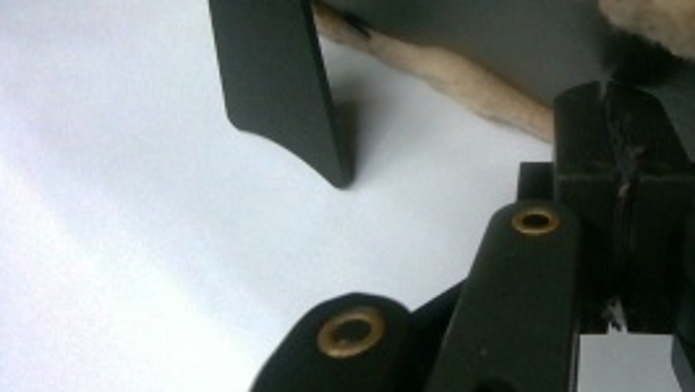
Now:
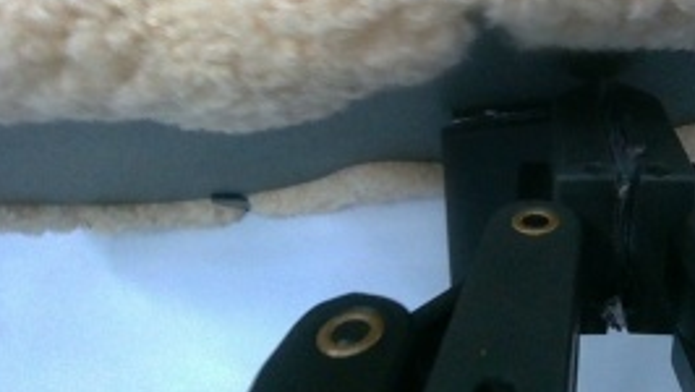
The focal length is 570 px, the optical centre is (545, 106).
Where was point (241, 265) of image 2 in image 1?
[154, 158]
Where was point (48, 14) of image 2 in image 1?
out of view
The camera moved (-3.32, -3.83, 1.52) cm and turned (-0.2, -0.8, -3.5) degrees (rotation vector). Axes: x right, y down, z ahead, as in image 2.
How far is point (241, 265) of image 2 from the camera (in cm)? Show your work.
In image 1: (154, 158)
Lens distortion: small
Without the rotation = (154, 158) rotated by (0.2, 0.8, 3.5) degrees = (163, 132)
Disparity in y = 132 − 265 = -133 px
Pixels from centre = 132 − 106 = 26 px
Depth = (focal length × move down − pixels from centre × move ahead) / disparity = (570 × (-3.83) − 26 × 1.52) / (-133) = (-2183.1 − 39.52) / (-133) = -2222.62 / (-133) = 16.7 cm
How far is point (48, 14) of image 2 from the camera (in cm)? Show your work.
In image 1: out of view, so can't triangulate
Depth ≈ 6.6 cm
